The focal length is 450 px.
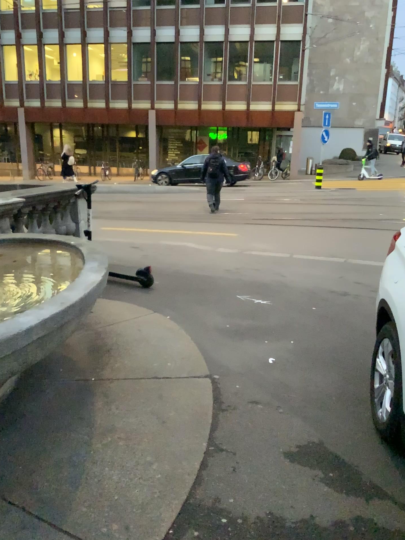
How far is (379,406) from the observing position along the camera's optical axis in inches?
104

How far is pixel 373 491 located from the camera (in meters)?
2.17

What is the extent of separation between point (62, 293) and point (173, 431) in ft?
3.25

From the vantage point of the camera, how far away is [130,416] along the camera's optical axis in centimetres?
269

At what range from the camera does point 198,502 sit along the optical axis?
2069 mm

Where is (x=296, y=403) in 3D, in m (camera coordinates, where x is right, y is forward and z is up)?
(0.60, 2.89, -0.85)

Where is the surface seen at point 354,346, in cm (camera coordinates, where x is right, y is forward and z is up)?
(123, 368, -62)

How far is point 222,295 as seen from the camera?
4.90 metres

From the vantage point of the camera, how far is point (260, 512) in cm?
202

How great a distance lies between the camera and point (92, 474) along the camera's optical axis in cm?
221

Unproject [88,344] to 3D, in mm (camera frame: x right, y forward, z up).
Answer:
(-908, 3607, -591)

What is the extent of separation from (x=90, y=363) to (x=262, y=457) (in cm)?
149

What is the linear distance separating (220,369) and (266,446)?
2.93ft

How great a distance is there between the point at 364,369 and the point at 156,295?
234cm

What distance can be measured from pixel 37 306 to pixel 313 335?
2447mm

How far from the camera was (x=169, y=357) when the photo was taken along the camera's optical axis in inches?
137

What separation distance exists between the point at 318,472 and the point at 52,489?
1.29m

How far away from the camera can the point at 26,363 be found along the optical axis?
221cm

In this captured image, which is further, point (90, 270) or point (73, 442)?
point (90, 270)
